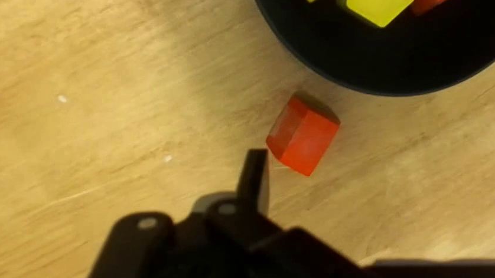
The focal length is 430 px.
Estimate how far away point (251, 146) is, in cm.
30.7
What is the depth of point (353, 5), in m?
0.245
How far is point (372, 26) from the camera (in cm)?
28.5
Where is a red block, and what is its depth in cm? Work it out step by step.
Location: (303, 131)
Opposite edges: (284, 164), (316, 109)
Size in the image = √((316 − 284)² + (164 − 109)²) = 64 px
Physical size ≈ 4.0 cm
Depth = focal length × physical size / size in the image = 430 × 4.0 / 64 = 26.9 cm
